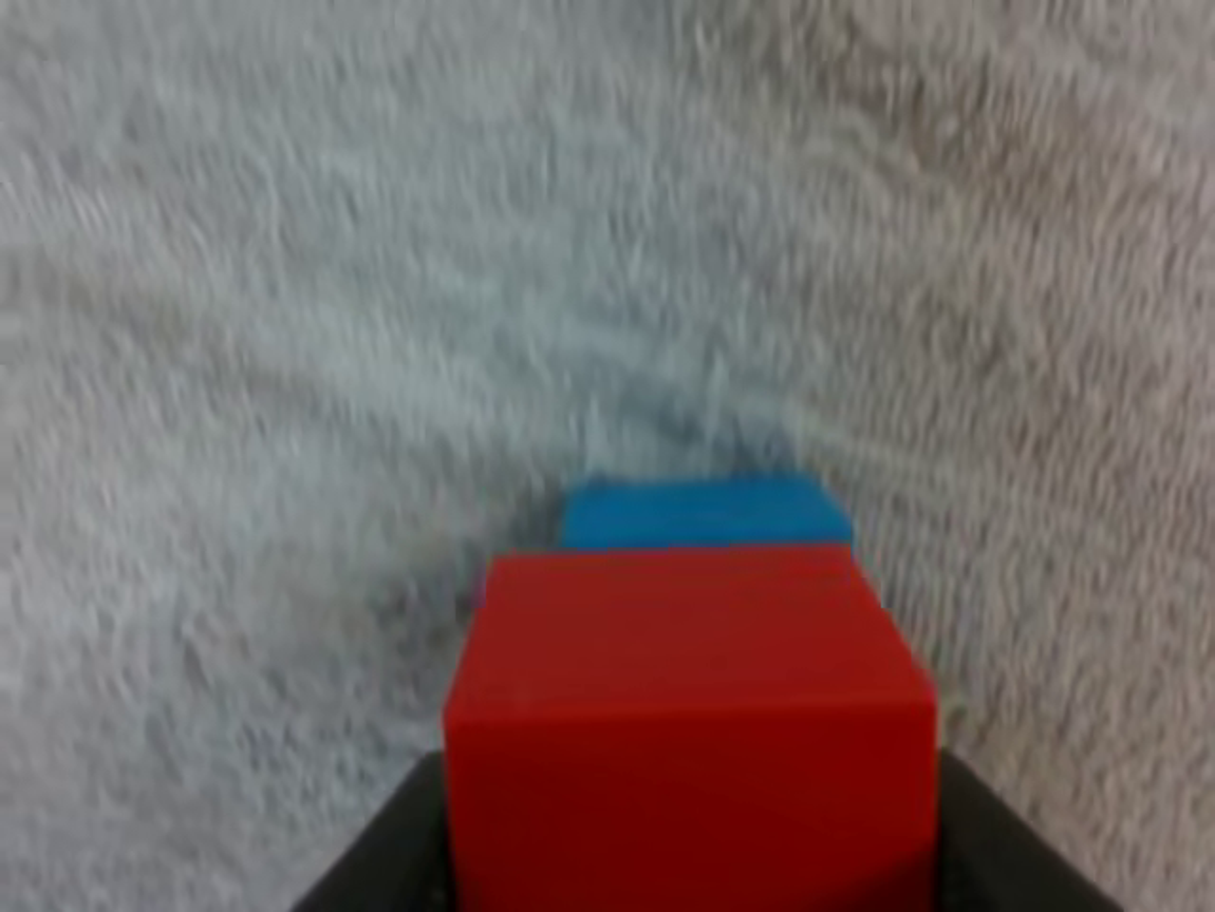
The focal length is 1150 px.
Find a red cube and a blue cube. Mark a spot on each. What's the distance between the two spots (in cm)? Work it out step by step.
Red cube: at (693, 713), depth ~ 9.0 cm
Blue cube: at (703, 515), depth ~ 16.7 cm
Offset across the image ~ 1.4 cm
Depth offset = 16.7 - 9.0 = 7.7 cm
Distance = sqrt(offset across the image**2 + depth offset**2) = sqrt(1.4**2 + 7.7**2) = 7.8 cm
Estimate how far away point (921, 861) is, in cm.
9.1
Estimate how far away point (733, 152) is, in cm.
17.7
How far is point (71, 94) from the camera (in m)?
0.171
